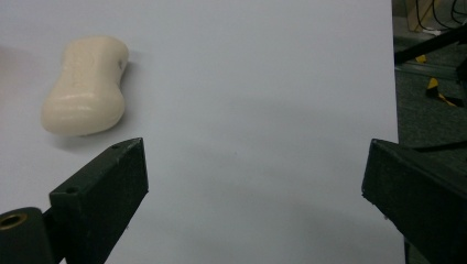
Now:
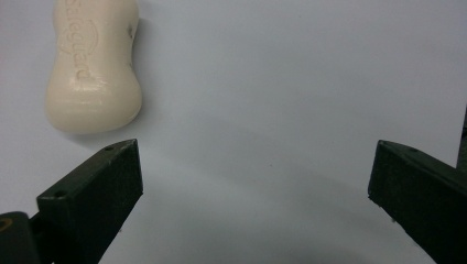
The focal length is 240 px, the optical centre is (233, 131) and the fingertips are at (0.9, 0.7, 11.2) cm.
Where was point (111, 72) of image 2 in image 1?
[100, 84]
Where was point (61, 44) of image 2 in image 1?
[63, 67]
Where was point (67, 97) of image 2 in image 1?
[62, 101]
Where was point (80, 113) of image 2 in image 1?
[71, 113]
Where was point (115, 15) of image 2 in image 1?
[108, 51]
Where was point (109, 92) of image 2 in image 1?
[97, 97]
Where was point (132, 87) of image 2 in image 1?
[117, 96]
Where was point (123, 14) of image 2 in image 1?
[116, 51]
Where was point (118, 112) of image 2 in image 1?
[103, 112]
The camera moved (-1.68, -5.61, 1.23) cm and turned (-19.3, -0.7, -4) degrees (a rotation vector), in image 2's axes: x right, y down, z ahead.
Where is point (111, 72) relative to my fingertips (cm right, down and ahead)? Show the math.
Match in image 1: (100, 84)
Lens distortion: small
Corrected for the turn = (100, 84) rotated by (19.3, 0.7, 4) degrees = (92, -20)
Shift in y = -20 − 72 = -92 px
Pixels from centre = -20 − 131 = -151 px
Depth = (focal length × move down − pixels from centre × move ahead) / shift = (240 × (-5.61) − (-151) × 1.23) / (-92) = (-1346.4 − (-185.73)) / (-92) = -1160.67 / (-92) = 12.6 cm
Right of the camera = (x − centre x) × depth / focal length = (111 − 233) × 12.6 / 240 = -6.4 cm
Down from the camera = (y − centre y) × depth / focal length = (72 − 131) × 12.6 / 240 = -3.1 cm
Offset = (right, down, depth) − fingertips = (-6.4, -3.1, 12.6) − (0.9, 0.7, 11.2) = (-7.3, -3.8, 1.4) cm
Between the fingers? no
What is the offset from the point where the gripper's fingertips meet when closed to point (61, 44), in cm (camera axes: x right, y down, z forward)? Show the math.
Match in image 1: (63, 67)
Lens distortion: small
Corrected for the turn = (63, 67) rotated by (19.3, 0.7, 4) degrees = (46, -46)
Shift in y = -46 − 44 = -90 px
Pixels from centre = -46 − 131 = -177 px
Depth = (focal length × move down − pixels from centre × move ahead) / shift = (240 × (-5.61) − (-177) × 1.23) / (-90) = (-1346.4 − (-217.71)) / (-90) = -1128.69 / (-90) = 12.5 cm
Right of the camera = (x − centre x) × depth / focal length = (61 − 233) × 12.5 / 240 = -9.0 cm
Down from the camera = (y − centre y) × depth / focal length = (44 − 131) × 12.5 / 240 = -4.5 cm
Offset = (right, down, depth) − fingertips = (-9.0, -4.5, 12.5) − (0.9, 0.7, 11.2) = (-9.9, -5.2, 1.3) cm
Between the fingers? no
